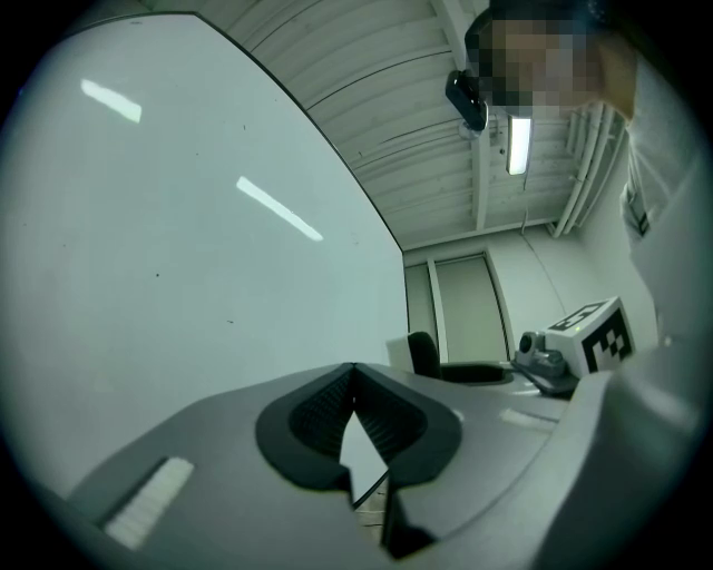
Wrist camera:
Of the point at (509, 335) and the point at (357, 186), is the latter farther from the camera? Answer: No
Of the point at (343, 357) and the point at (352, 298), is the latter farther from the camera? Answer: Yes
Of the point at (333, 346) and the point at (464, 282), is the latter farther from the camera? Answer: Yes
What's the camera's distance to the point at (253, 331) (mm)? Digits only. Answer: 159
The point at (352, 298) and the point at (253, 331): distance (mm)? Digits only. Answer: 205
